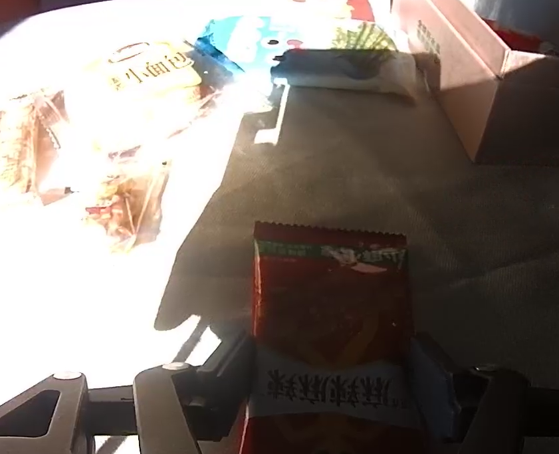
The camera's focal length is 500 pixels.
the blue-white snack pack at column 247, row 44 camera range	308 millimetres
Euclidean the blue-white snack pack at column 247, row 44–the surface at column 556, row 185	208 millimetres
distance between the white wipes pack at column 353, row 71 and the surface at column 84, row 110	155 millimetres
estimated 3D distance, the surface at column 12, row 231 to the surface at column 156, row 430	160 millimetres
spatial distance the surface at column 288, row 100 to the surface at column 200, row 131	56 millimetres
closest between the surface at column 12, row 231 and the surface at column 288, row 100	the surface at column 12, row 231
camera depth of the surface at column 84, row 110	226 millimetres
